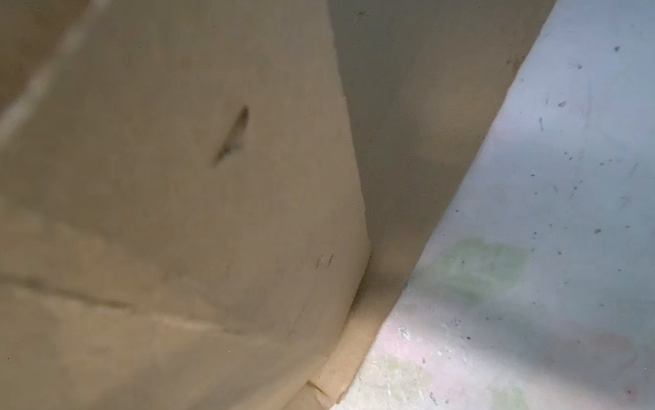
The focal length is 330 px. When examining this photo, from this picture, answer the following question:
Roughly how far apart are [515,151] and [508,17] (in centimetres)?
6.5

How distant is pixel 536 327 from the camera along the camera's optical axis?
16.0 centimetres

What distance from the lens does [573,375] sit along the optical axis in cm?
15.2

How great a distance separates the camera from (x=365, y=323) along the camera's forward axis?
17.7 centimetres

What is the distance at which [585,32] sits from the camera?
0.601 ft

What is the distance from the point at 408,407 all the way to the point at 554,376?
6.4 cm

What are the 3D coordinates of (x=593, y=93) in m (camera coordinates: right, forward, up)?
(0.118, 0.176, 0.046)

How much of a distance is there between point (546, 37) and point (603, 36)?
22mm

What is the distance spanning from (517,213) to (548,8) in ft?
0.31

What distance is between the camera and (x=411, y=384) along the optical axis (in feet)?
0.54

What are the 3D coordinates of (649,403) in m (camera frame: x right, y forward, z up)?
(0.130, 0.145, -0.076)

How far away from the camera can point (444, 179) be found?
0.18 metres

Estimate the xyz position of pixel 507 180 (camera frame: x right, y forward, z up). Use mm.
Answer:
(85, 177, 10)

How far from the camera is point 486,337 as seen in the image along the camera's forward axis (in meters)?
0.16

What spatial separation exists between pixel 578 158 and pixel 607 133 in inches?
0.56

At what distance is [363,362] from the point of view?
0.568 ft

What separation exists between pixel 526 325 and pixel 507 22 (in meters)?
0.14

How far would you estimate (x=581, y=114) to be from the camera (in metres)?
0.18
